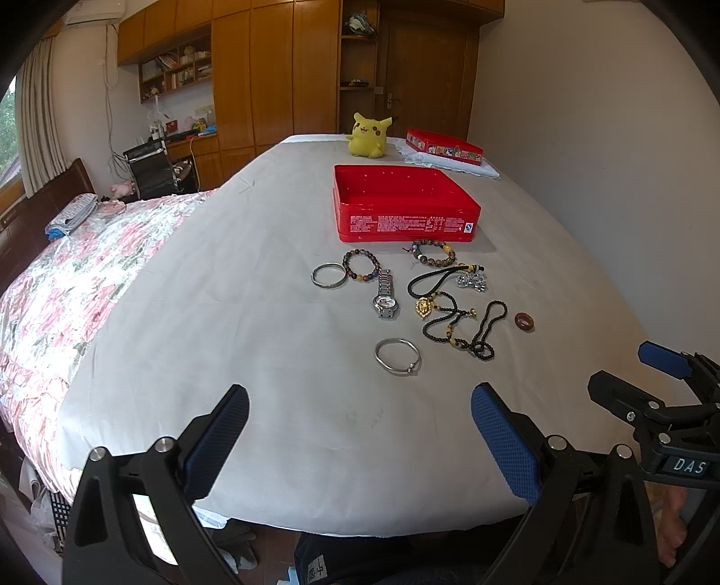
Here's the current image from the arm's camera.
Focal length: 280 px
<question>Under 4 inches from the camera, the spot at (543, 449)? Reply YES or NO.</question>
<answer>YES</answer>
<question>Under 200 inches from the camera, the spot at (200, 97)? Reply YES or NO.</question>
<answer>YES</answer>
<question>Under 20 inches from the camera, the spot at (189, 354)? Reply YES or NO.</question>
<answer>YES</answer>
